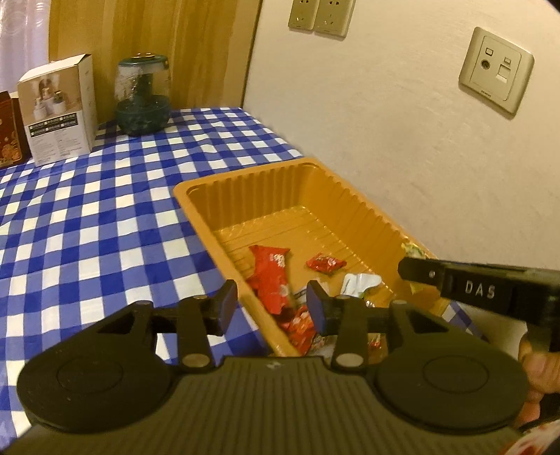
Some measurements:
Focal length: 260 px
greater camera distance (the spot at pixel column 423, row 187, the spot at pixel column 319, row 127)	The spot at pixel column 319, row 127.
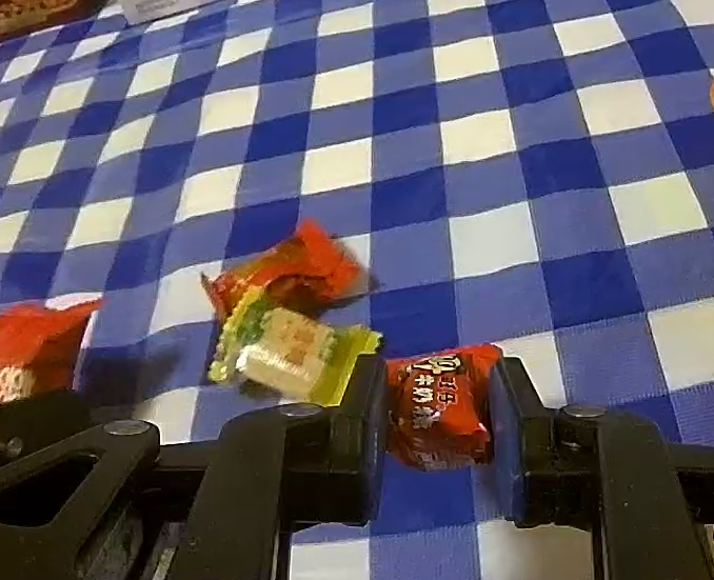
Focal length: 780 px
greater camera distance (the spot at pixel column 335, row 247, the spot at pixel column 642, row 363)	The spot at pixel column 335, row 247.
